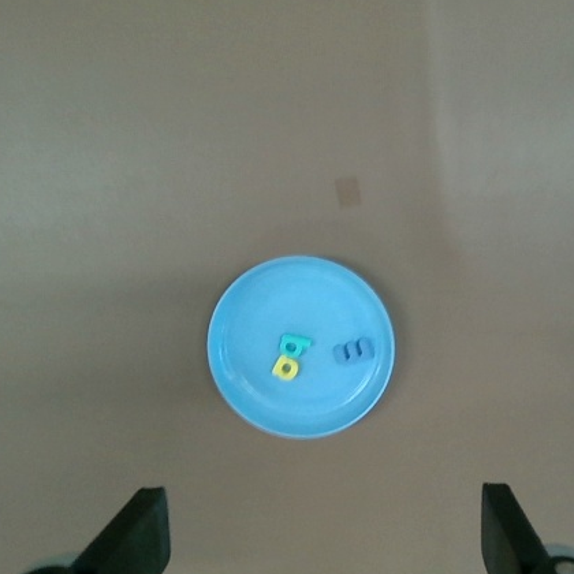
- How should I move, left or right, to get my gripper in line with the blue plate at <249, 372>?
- Left.
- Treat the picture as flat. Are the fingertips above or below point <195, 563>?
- Above.
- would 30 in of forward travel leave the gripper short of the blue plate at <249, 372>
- nope
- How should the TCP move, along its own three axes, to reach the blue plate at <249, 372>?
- 4.4 in to the left, 2.4 in down, 16.3 in forward.
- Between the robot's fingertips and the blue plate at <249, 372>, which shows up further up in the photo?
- The blue plate at <249, 372>.
